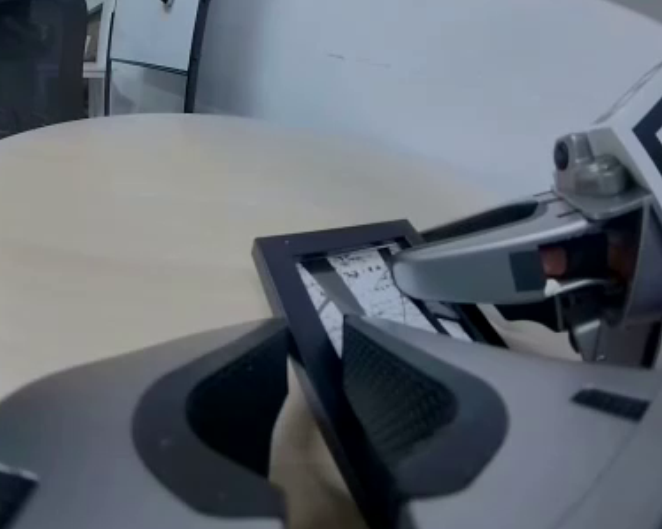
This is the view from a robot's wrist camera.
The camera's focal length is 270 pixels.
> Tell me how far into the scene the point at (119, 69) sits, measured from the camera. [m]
1.526 meters.
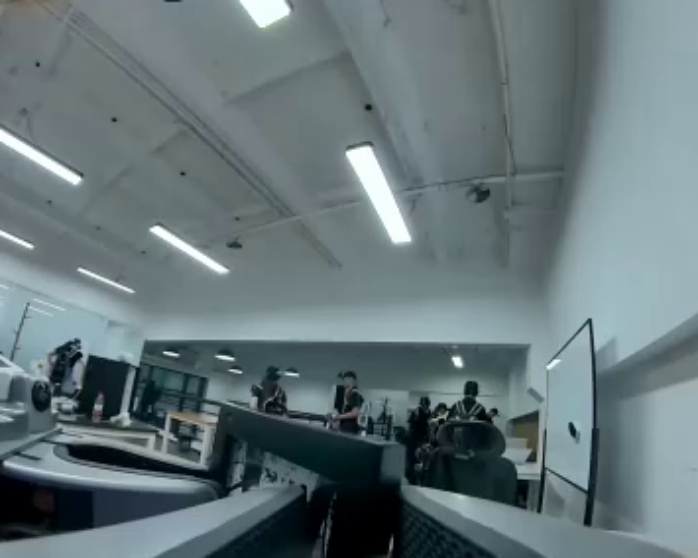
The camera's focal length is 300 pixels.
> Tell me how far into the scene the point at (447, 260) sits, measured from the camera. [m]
3.816 meters.
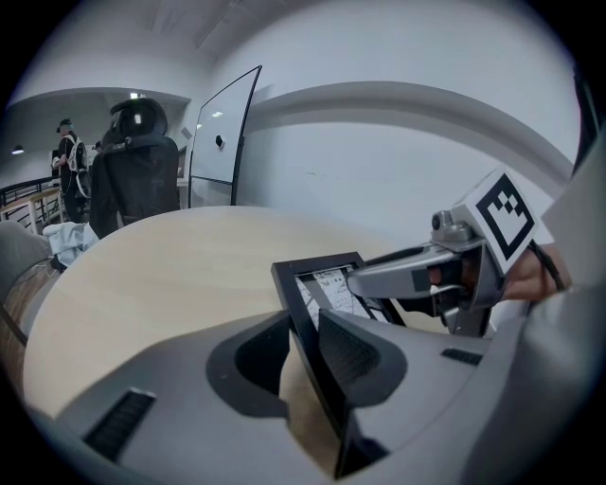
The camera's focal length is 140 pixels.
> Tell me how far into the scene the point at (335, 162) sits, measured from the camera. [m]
0.748 meters.
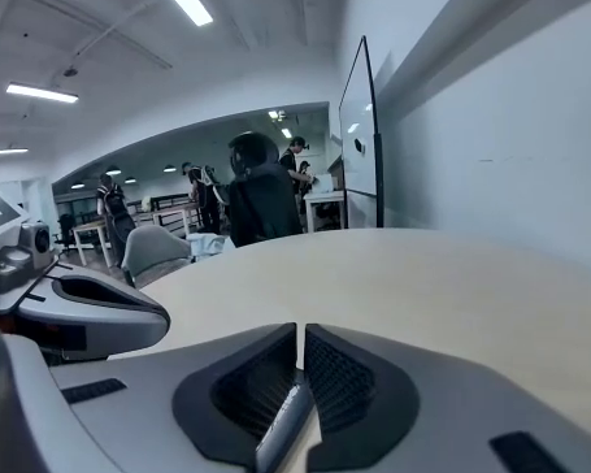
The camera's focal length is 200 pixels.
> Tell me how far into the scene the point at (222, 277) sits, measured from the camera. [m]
0.439 meters.
